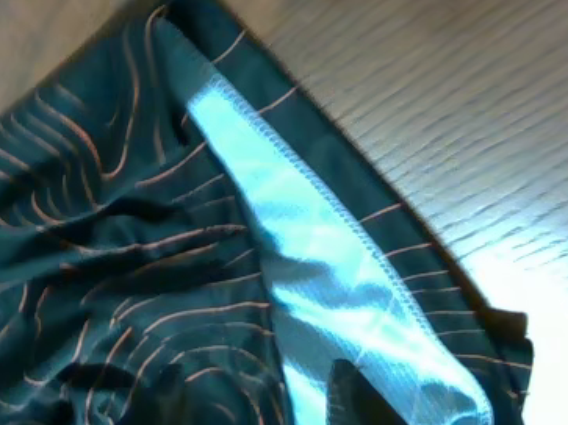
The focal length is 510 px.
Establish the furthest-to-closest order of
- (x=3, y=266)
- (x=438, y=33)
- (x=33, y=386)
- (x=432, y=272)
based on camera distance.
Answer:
(x=33, y=386) > (x=3, y=266) > (x=432, y=272) > (x=438, y=33)

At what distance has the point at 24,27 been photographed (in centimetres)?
17.5

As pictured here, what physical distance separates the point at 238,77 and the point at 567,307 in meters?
0.128

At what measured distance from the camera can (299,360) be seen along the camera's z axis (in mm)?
204

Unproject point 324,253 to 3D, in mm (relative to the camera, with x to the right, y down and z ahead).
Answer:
(14, 15, 181)

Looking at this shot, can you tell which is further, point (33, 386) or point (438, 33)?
point (33, 386)

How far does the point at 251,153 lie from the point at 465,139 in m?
0.067

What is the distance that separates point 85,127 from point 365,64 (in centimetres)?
10.4

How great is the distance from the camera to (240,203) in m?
0.182

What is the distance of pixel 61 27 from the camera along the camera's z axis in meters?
0.171

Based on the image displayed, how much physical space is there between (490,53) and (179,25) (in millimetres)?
92

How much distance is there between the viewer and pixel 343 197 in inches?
6.67

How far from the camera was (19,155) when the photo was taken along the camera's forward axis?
7.85 inches

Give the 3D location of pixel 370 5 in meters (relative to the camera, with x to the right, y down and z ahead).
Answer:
(0.024, -0.058, 0.143)

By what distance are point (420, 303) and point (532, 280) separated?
36 mm

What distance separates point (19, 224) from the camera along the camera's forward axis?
210 millimetres

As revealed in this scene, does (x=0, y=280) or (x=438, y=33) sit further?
(x=0, y=280)

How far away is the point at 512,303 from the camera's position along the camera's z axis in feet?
0.559

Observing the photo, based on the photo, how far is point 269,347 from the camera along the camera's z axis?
20.4 cm

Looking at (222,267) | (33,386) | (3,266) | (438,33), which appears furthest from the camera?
(33,386)

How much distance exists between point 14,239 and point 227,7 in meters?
0.137

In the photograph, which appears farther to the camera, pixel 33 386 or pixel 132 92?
pixel 33 386

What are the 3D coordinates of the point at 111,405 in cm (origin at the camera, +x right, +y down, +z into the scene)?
(-8.2, 9.2, 23.6)
